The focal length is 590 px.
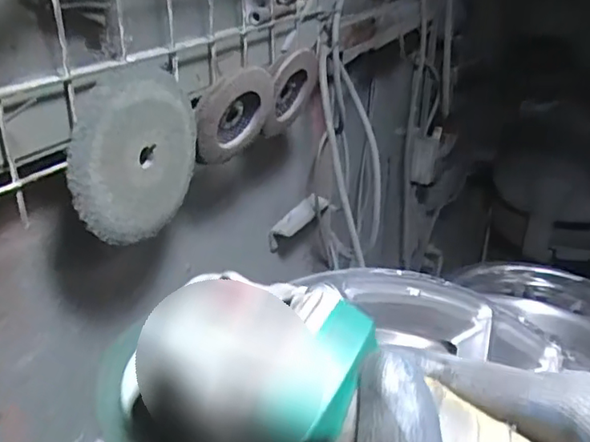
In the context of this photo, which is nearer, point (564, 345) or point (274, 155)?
point (274, 155)

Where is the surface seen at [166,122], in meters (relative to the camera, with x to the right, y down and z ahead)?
(-0.097, -0.074, 0.447)

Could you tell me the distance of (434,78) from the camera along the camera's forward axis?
4.164 feet

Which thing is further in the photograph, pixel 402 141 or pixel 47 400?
pixel 402 141

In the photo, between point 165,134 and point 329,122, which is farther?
point 329,122

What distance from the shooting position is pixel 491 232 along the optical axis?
1962 millimetres

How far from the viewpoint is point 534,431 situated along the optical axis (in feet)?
0.76

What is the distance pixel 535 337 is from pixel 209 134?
1.037 feet

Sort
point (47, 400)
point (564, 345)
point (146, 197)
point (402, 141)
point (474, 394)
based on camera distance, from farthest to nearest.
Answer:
point (402, 141) > point (564, 345) > point (47, 400) > point (146, 197) > point (474, 394)

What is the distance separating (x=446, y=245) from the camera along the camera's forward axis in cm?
197.3

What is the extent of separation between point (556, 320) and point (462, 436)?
0.95 m

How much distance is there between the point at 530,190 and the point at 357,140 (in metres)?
1.25

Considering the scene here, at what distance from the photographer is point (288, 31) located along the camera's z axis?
616mm

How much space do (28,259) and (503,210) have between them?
5.615 ft

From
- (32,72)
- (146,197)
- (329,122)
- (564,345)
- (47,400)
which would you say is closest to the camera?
(32,72)

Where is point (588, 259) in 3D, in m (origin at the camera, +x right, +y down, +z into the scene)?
(0.898, 0.119, 1.816)

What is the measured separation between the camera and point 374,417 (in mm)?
200

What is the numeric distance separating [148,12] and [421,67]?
90.3 centimetres

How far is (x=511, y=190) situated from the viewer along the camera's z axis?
1866 millimetres

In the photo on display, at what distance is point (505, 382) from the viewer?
0.780 ft

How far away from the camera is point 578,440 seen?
224 mm

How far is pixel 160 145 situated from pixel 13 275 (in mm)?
141

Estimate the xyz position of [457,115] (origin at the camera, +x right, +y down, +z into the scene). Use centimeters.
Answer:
(45.5, -29.5, 166.4)
